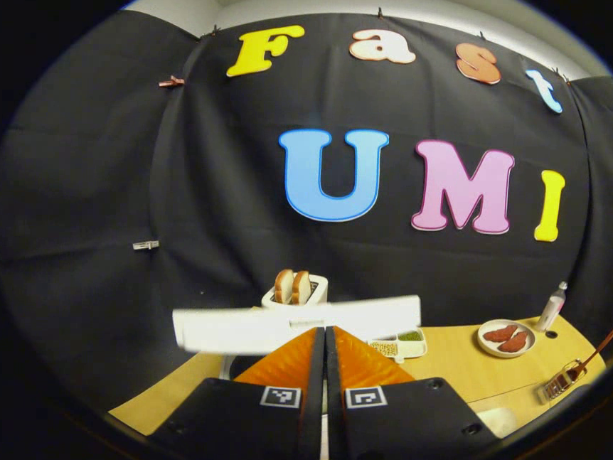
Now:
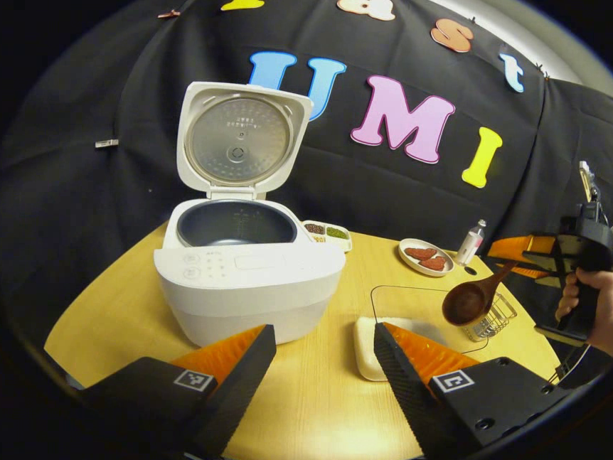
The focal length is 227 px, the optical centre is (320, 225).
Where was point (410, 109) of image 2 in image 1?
[470, 175]
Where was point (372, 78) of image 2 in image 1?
[420, 145]
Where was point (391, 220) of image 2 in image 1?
[466, 306]
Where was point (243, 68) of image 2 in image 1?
[275, 154]
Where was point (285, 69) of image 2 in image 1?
[321, 151]
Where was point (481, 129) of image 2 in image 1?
[543, 174]
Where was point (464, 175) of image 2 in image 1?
[536, 234]
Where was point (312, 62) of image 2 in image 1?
[349, 137]
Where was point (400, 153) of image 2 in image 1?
[468, 232]
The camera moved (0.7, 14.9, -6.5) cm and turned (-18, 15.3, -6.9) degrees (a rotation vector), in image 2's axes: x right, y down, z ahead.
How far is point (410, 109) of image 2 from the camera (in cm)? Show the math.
Match in image 1: (470, 175)
Lens distortion: too large to triangulate
Estimated depth ≈ 65.5 cm
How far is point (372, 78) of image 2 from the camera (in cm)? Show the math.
Match in image 1: (420, 145)
Lens distortion: too large to triangulate
Estimated depth ≈ 60.6 cm
